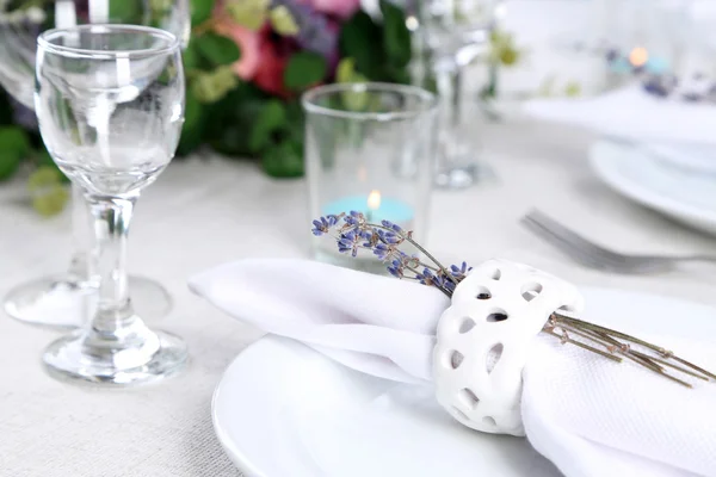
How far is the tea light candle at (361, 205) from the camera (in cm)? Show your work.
Edge pixels: (325, 205), (412, 219)
True size ≈ 4.2 cm
Size in pixels = √((412 - 325)² + (219 - 205)²) = 88 px
Focal length ≈ 1660 px
Distance = focal length × true size / size in pixels = 1660 × 4.2 / 88 = 79.2 cm
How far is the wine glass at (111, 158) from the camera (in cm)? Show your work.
Edge pixels: (108, 24), (111, 383)
True size ≈ 13.3 cm
Size in pixels = √((111 - 108)² + (383 - 24)²) = 359 px
Distance = focal length × true size / size in pixels = 1660 × 13.3 / 359 = 61.5 cm
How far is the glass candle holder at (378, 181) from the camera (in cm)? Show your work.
Edge pixels: (368, 82), (368, 271)
True size ≈ 8.9 cm
Size in pixels = 271 - 82 = 189 px
Distance = focal length × true size / size in pixels = 1660 × 8.9 / 189 = 78.2 cm
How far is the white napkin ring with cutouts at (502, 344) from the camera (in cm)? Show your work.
Edge pixels: (532, 267), (459, 422)
True size ≈ 5.7 cm
Size in pixels = √((532 - 459)² + (422 - 267)²) = 171 px
Distance = focal length × true size / size in pixels = 1660 × 5.7 / 171 = 55.3 cm
